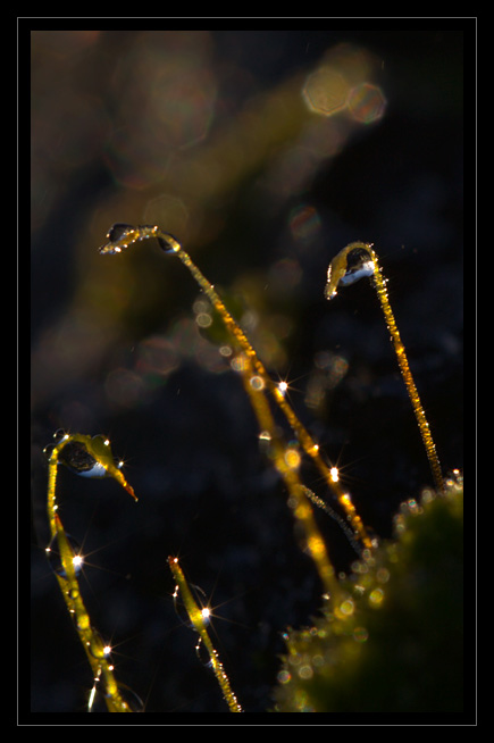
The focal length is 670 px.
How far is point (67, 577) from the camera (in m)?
0.025
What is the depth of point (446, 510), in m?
0.019
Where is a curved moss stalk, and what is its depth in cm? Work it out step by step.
Pixel: (242, 342)
Edge pixels: (124, 224), (371, 547)
Span in pixels = sqrt((371 - 124)^2 + (547 - 224)^2) = 407 px
Real span: about 1.7 cm
Depth = focal length * real span / span in pixels = 670 * 1.7 / 407 = 2.8 cm
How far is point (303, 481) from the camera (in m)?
0.029
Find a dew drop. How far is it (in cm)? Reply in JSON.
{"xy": [81, 460], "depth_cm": 2.7}
